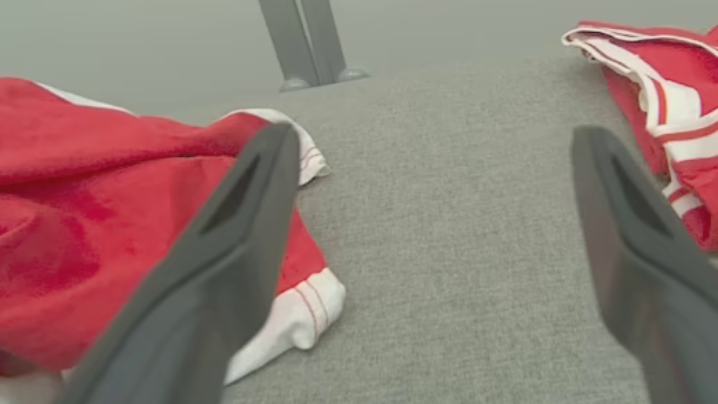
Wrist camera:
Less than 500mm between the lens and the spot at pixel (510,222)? Yep.
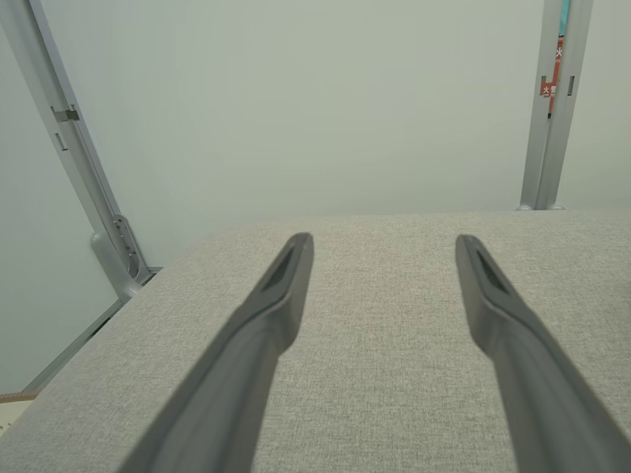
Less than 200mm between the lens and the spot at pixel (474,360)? Nope.
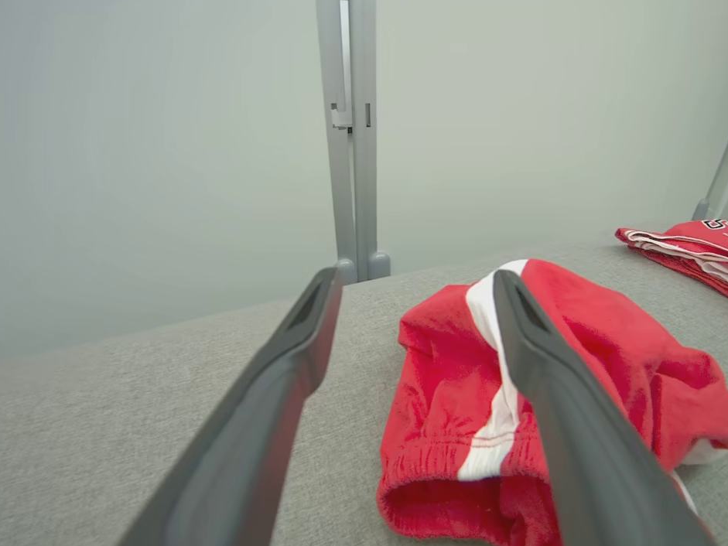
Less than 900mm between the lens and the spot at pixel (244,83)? Yep.
